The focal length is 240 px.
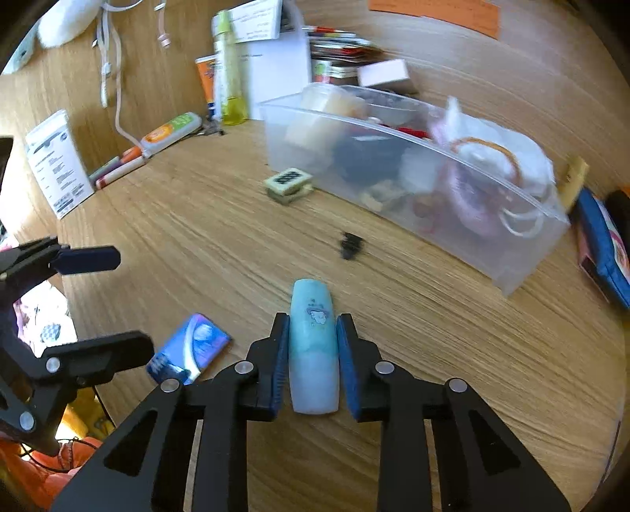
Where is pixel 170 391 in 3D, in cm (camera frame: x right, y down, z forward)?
(-4.5, 4.2, 6.1)

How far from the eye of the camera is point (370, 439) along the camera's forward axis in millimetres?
91

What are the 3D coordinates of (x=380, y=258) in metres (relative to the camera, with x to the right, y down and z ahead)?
(0.048, -0.002, 0.163)

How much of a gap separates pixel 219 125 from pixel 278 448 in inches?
17.32

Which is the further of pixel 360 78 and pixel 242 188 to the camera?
pixel 360 78

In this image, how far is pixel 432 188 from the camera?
14.0 cm

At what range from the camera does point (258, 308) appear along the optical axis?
0.455 ft

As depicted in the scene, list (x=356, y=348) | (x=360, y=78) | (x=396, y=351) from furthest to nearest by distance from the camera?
(x=360, y=78) > (x=396, y=351) > (x=356, y=348)

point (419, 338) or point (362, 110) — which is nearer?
point (419, 338)

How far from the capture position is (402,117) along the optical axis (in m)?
0.25

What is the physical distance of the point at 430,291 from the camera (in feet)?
0.48

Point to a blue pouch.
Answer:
(602, 244)

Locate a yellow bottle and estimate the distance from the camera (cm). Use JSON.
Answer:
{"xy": [228, 75], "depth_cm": 28.8}

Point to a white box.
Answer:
(54,163)

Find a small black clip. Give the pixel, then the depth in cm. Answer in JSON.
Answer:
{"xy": [350, 245], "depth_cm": 16.3}

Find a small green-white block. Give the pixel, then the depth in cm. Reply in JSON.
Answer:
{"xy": [289, 182], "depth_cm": 19.6}

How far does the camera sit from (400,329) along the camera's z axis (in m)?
0.13

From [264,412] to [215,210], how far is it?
6.98 inches

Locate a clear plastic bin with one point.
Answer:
(484, 252)

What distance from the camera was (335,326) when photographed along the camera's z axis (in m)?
0.12

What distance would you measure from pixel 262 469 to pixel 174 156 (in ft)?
1.21

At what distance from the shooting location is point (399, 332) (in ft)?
0.42

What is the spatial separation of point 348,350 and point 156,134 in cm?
41.6
